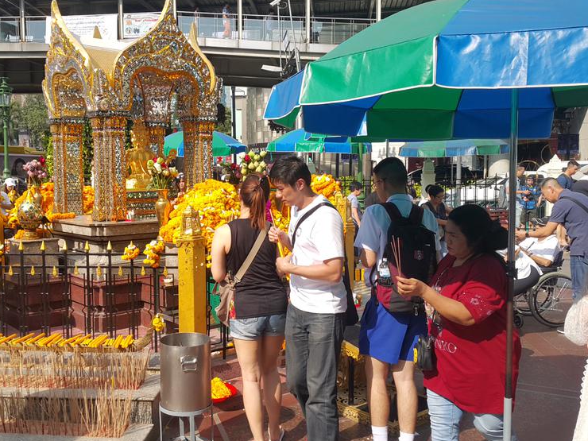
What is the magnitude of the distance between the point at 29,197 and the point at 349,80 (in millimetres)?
7965

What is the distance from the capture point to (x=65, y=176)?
10066mm

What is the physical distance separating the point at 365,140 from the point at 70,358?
12.1ft

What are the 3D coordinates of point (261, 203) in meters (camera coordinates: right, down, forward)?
(-0.22, -0.12, 3.71)

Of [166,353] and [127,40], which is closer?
[166,353]

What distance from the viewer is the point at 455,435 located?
294 centimetres

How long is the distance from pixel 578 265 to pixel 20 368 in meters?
5.85

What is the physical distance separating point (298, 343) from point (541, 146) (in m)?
33.1

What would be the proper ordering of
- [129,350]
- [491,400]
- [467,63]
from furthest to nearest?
[129,350]
[491,400]
[467,63]

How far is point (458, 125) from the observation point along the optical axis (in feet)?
16.7

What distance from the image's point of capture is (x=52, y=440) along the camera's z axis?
3607 millimetres

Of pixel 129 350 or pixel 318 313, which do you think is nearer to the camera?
pixel 318 313

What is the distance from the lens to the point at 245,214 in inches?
148

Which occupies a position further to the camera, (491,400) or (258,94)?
(258,94)

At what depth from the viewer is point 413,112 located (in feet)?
16.9

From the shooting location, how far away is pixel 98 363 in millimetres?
4182

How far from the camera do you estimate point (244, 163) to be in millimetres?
8540

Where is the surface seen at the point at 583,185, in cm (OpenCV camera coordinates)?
(508, -61, 994)

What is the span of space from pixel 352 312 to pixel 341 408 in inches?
49.1

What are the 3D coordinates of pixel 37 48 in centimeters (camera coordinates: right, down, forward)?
(-1207, -808, 2585)

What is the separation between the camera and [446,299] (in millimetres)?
2784

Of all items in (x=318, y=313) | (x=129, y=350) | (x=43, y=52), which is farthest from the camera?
(x=43, y=52)

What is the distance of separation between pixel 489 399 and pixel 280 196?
163 cm
